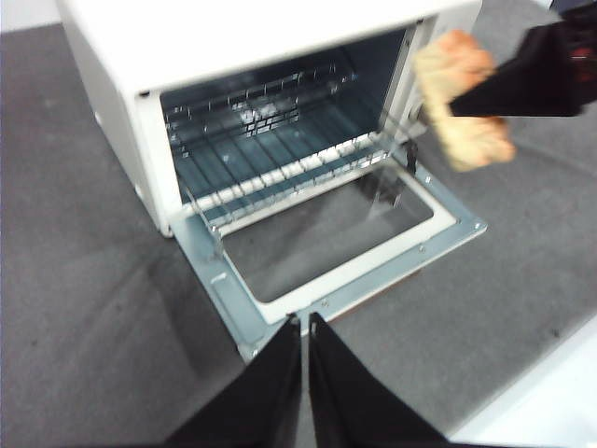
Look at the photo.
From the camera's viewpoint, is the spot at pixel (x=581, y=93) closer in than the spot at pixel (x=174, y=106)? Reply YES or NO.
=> YES
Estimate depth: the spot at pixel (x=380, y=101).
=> 47.1 centimetres
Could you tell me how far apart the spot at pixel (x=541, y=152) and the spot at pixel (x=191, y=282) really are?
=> 50.0 centimetres
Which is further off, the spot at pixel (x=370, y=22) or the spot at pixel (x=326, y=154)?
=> the spot at pixel (x=326, y=154)
